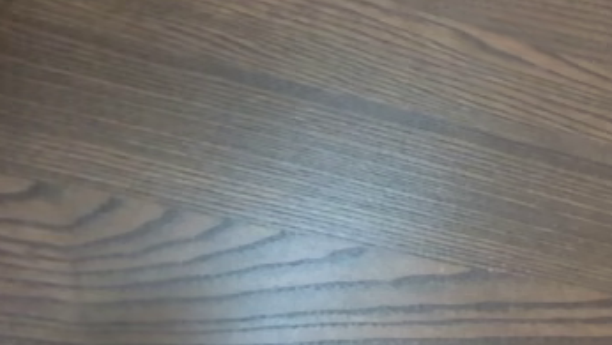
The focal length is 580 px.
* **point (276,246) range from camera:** 0.328 metres
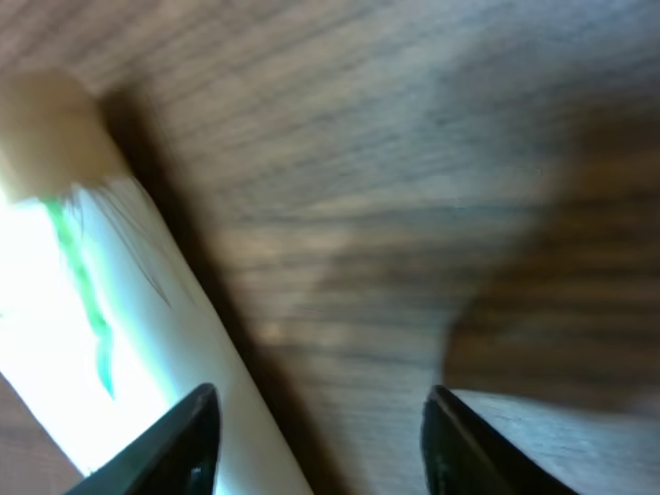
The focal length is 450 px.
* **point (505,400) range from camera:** 0.101 metres
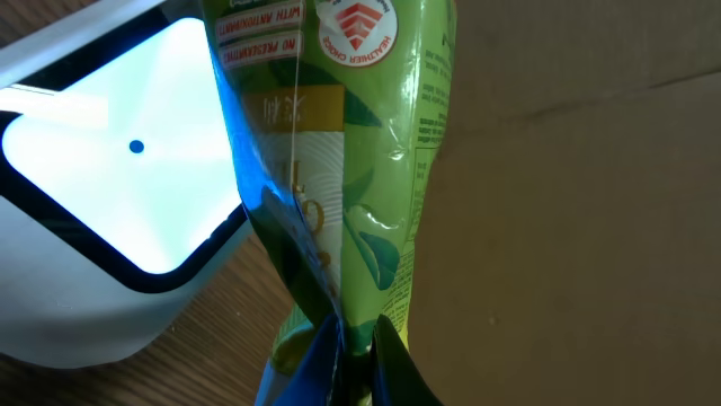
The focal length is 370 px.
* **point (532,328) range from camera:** 0.329 metres
